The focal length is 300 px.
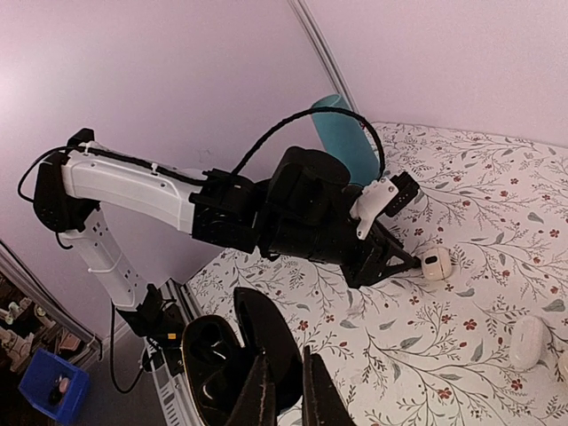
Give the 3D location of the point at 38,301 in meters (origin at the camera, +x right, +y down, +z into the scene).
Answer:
(-0.629, 0.229, 0.571)

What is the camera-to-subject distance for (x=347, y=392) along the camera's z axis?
13.44 inches

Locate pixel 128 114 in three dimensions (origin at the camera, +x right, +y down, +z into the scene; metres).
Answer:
(-0.366, -0.227, 0.617)

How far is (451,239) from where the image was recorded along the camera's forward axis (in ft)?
1.434

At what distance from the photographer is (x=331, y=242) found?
34.2 centimetres

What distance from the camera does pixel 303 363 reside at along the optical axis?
3.37 inches

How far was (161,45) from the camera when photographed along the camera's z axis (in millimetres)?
606

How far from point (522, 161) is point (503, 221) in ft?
0.544

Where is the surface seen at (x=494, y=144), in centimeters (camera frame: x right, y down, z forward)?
(45.1, -14.4, 53.4)

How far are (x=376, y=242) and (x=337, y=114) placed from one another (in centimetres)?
27.8

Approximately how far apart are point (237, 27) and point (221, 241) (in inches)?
24.50

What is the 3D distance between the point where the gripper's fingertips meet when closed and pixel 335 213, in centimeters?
25.2

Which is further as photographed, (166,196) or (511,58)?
(511,58)

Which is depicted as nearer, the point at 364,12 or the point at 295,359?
the point at 295,359

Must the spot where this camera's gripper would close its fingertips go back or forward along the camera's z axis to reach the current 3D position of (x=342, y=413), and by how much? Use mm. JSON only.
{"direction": "back", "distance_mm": 34}

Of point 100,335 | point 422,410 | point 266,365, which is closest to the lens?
point 266,365

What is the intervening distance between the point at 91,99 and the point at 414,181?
2.208 feet

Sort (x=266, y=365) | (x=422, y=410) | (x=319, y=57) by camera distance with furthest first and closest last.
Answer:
1. (x=319, y=57)
2. (x=422, y=410)
3. (x=266, y=365)

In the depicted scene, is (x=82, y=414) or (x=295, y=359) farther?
(x=82, y=414)

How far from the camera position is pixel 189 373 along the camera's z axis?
0.321ft

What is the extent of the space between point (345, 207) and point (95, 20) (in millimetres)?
686

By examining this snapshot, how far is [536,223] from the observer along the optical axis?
1.178 feet

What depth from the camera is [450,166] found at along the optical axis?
56.3cm

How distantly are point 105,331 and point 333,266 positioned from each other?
0.660 meters

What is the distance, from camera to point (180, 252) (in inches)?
30.43

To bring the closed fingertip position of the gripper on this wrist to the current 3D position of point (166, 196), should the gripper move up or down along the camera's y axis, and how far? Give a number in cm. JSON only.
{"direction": "up", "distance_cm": 6.8}

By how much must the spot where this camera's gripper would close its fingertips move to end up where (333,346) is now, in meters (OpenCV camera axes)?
(0.068, 0.144, 0.313)
